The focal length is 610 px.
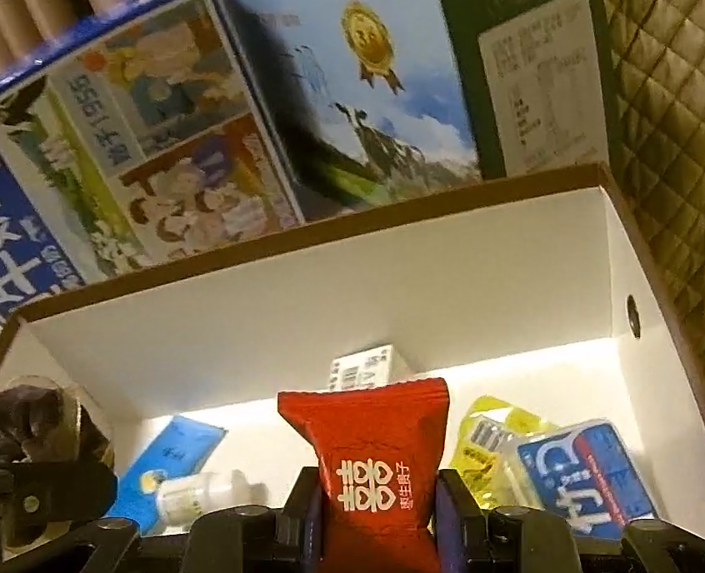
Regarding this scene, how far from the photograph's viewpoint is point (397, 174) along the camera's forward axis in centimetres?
41.2

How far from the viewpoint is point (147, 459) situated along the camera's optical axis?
1.208 ft

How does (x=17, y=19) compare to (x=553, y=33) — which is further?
(x=17, y=19)

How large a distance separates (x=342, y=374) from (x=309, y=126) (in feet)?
0.742

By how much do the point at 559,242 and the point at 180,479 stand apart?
0.777 ft

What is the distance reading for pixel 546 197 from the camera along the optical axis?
27.4 centimetres

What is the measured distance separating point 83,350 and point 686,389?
1.077ft

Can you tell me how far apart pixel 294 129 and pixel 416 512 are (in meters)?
0.427

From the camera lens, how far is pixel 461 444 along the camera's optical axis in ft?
0.999

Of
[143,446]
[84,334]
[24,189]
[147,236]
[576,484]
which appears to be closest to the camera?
[576,484]

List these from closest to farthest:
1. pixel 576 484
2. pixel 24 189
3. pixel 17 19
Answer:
pixel 576 484
pixel 24 189
pixel 17 19

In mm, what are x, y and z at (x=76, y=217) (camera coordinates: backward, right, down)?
(-444, -210, -55)

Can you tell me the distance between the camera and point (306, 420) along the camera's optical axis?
14.5 cm

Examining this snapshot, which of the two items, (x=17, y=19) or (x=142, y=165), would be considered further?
(x=17, y=19)

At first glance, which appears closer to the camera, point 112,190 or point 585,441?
point 585,441

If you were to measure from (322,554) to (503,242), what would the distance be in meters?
0.204

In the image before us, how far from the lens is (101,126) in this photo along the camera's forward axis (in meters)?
0.412

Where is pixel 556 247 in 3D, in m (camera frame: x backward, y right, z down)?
(-0.293, 0.098, -0.020)

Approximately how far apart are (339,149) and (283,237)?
0.184 metres

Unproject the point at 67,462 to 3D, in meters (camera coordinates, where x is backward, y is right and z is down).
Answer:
(-0.176, -0.090, 0.053)

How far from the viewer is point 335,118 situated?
0.438 m

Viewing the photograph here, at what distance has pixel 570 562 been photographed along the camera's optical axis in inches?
2.96

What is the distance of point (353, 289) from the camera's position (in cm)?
31.7
